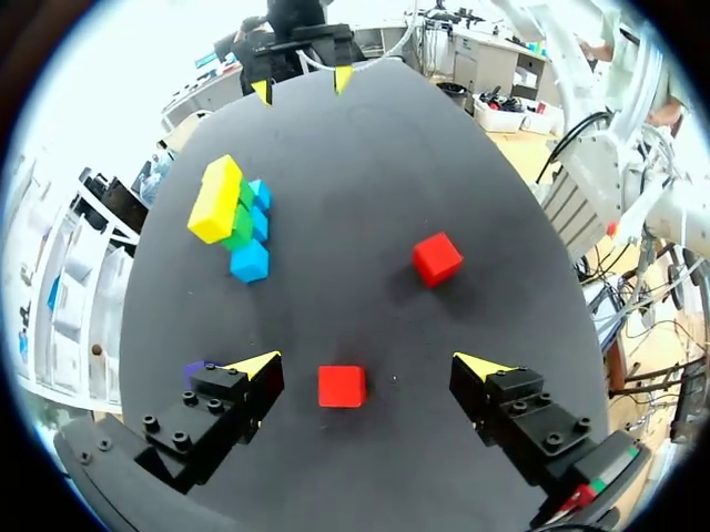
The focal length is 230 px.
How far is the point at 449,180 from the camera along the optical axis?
0.832 ft

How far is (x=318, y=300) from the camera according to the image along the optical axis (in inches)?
8.27

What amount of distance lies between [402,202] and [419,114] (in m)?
0.214

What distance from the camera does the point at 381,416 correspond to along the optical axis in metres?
0.161

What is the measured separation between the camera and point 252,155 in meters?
0.335

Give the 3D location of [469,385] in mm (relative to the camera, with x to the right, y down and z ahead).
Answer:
(43, 47, 80)

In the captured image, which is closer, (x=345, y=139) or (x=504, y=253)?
(x=504, y=253)

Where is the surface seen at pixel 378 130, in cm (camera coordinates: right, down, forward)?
(2.0, -21.7, 31.4)

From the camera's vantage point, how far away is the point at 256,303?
0.711 ft

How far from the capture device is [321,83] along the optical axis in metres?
0.455

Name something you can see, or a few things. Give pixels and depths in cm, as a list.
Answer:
- dark table (366,166): 27.8 cm
- red cube (342,386): 14.8 cm

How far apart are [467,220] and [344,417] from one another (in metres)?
0.223

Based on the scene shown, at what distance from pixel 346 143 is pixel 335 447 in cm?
36.8

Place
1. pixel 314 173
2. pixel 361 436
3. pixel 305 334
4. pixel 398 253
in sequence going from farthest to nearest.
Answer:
pixel 314 173
pixel 398 253
pixel 305 334
pixel 361 436

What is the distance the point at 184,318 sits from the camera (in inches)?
8.65

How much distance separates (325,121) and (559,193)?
55.1cm

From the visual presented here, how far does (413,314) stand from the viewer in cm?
19.4
